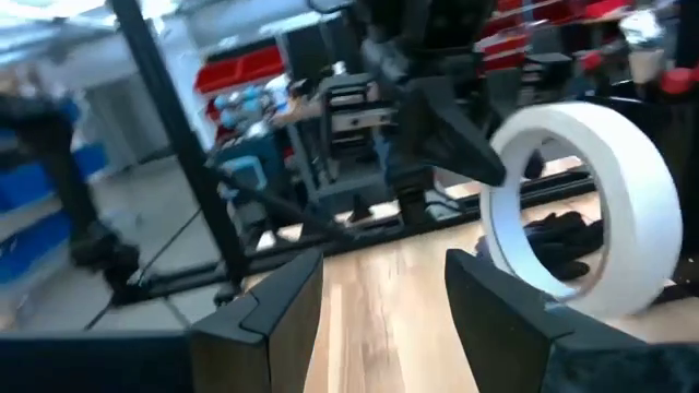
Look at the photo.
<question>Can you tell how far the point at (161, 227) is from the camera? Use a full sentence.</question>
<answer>The point at (161, 227) appears at a camera distance of 388 centimeters.</answer>
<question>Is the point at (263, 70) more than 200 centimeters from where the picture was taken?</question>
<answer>yes</answer>
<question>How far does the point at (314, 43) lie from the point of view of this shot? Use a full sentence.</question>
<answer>The camera is separated from the point at (314, 43) by 379 centimeters.</answer>
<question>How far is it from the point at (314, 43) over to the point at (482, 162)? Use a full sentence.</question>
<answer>The distance from the point at (314, 43) to the point at (482, 162) is 398 centimeters.</answer>
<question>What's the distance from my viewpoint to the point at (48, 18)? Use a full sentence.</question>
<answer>From the viewpoint of this photo, the point at (48, 18) is 388 centimeters away.</answer>
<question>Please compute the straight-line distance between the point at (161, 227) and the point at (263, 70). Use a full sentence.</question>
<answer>The distance separating the point at (161, 227) and the point at (263, 70) is roughly 207 centimeters.</answer>
